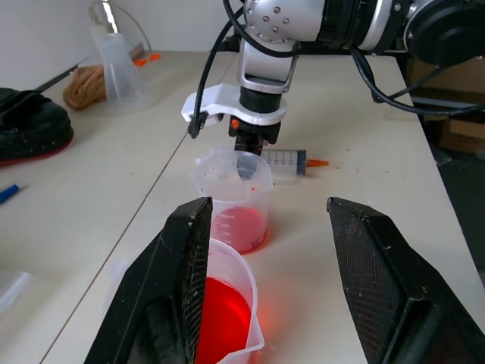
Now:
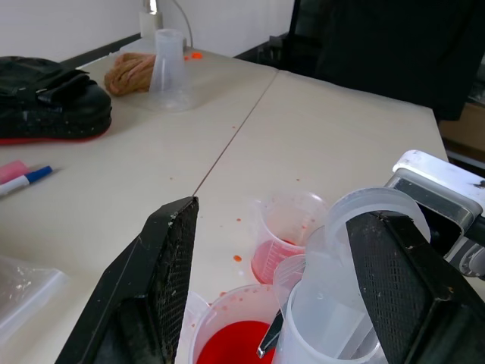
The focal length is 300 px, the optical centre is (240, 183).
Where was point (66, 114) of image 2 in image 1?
[23, 134]
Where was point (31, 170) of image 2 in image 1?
[0, 191]
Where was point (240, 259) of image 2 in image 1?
hidden
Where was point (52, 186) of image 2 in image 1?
[20, 202]
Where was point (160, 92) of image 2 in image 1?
[117, 97]
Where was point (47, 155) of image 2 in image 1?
[13, 175]
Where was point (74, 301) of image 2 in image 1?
[43, 297]
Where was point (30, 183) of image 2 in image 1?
[1, 203]
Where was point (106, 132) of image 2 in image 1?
[69, 144]
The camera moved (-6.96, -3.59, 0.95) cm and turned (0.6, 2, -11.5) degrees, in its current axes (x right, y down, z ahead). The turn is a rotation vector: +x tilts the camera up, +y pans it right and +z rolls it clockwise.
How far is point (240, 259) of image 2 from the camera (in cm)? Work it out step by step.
Same point in image 1: hidden, so can't triangulate
Depth: about 33.4 cm
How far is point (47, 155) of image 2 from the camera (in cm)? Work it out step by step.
Same point in image 1: (13, 175)
Lens distortion: small
Without the rotation = (13, 175) rotated by (-0.6, -2, 11.5) degrees = (2, 131)
Shift in x = 2 - 47 = -45 px
Pixels from centre = 2 - 240 = -238 px
Depth = (focal length * move right - pixels from centre * move ahead) / shift = (300 * (-6.96) - (-238) * 0.95) / (-45) = (-2088 - (-226.1)) / (-45) = -1861.9 / (-45) = 41.4 cm
